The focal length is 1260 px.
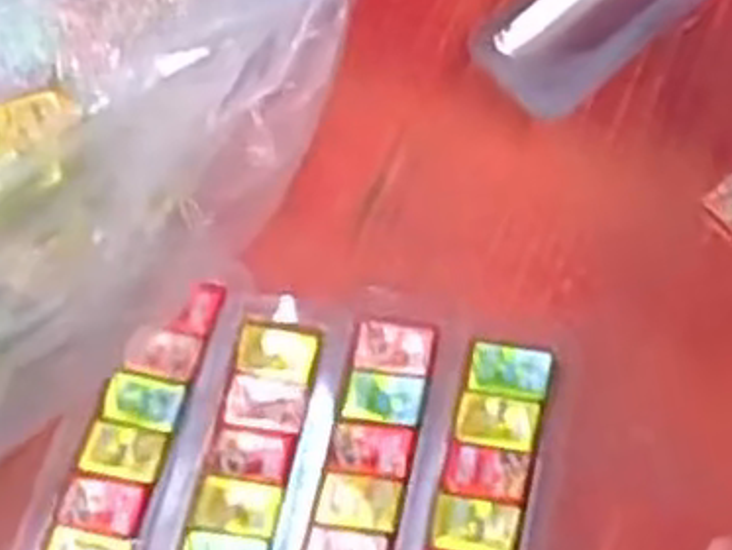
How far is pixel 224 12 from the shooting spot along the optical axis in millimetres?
410

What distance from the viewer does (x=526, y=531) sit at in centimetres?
39.1

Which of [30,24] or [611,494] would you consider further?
[30,24]

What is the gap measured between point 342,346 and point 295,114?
78 mm

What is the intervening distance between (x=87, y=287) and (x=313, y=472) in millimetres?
94

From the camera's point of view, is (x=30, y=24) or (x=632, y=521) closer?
(x=632, y=521)

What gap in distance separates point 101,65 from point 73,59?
1.0 cm

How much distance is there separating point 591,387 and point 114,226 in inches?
6.39

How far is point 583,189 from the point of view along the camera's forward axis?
1.434ft

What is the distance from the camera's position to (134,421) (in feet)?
1.408

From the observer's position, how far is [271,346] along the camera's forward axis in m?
0.430

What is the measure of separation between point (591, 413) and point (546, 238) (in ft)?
0.212

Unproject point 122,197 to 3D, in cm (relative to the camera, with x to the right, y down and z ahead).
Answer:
(-7.7, -2.5, 42.2)

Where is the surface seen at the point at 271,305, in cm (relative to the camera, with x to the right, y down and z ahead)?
(-3.1, 1.0, 43.6)

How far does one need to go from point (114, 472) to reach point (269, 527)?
0.179ft

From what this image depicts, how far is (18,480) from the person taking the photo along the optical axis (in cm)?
43.3

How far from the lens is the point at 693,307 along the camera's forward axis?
412 mm

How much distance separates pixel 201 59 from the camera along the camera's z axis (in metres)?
0.402

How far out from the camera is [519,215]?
0.437 meters

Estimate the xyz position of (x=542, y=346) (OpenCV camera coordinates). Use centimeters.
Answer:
(5.8, 2.4, 41.1)
